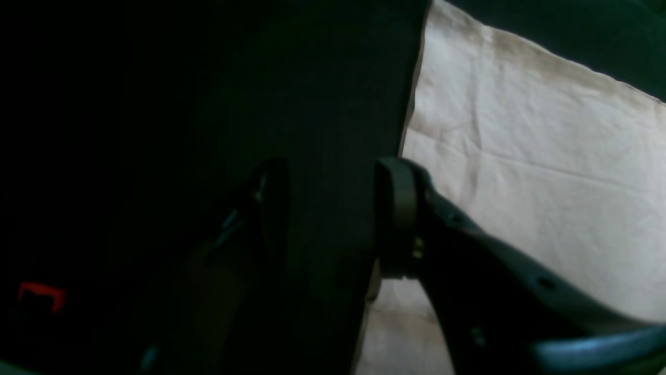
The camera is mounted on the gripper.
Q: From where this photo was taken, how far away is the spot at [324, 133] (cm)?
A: 21.3 centimetres.
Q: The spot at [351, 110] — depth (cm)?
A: 21.9 centimetres.
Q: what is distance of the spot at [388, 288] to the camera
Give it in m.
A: 0.200 metres.
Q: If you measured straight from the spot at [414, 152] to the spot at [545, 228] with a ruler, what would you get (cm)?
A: 12.4 centimetres.
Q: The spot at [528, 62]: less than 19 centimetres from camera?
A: No.
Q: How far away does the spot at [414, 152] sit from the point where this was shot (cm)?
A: 22.1 centimetres.
